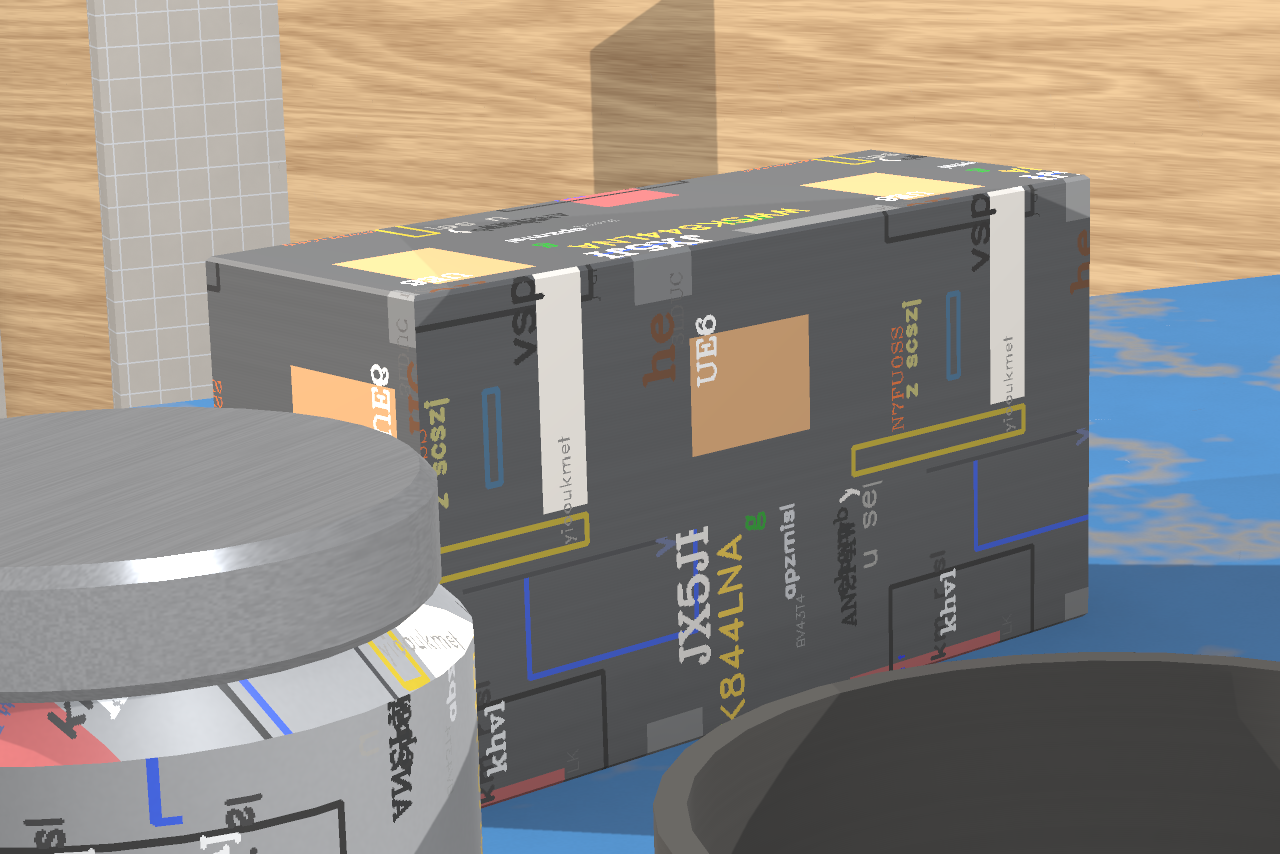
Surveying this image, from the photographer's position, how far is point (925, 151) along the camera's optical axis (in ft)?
12.755

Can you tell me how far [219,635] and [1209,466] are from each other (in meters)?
0.486

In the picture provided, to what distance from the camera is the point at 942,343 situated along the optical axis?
612 millimetres

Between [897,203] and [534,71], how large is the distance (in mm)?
3612

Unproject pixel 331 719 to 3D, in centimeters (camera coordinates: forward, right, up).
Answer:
(33.6, -3.3, -3.1)

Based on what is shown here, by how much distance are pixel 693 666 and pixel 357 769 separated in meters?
0.244

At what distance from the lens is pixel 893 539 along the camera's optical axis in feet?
2.004

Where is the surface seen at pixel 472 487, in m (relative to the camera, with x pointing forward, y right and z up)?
(0.537, -0.029, -0.010)

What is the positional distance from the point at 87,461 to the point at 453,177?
394.5 cm

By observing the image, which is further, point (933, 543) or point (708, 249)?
point (933, 543)

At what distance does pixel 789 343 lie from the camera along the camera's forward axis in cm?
58.4

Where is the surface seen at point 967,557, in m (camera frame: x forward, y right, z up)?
(0.626, 0.066, -0.026)

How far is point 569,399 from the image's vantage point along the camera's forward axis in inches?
21.61

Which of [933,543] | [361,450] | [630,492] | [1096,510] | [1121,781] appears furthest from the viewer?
[1096,510]

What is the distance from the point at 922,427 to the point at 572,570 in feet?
0.299

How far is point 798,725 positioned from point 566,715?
0.258 metres

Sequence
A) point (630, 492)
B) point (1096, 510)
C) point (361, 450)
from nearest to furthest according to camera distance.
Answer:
point (361, 450), point (630, 492), point (1096, 510)

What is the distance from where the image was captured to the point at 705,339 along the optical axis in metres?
0.569

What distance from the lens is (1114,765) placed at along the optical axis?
318mm

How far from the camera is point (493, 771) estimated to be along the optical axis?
0.550m

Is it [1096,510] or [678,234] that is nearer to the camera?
[678,234]

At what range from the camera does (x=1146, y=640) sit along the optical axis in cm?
63.7
